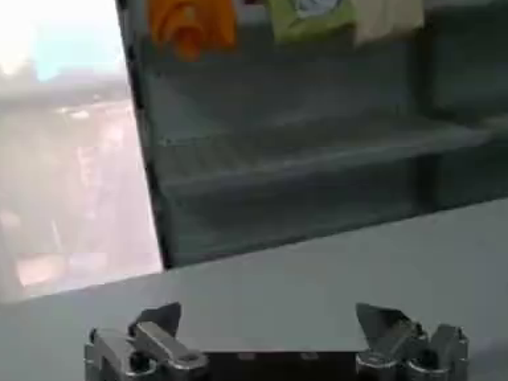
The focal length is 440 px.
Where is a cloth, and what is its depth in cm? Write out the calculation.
Pixel: (191, 0)
Opposite edges: (150, 24), (234, 12)
Span in the image = √((234 − 150)² + (24 − 12)²) = 85 px
Actual span ≈ 17.9 cm
Distance = focal length × actual span / span in the image = 440 × 17.9 / 85 = 92.7 cm
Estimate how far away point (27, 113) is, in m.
1.454
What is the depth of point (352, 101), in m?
1.468
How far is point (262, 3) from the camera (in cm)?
97.4
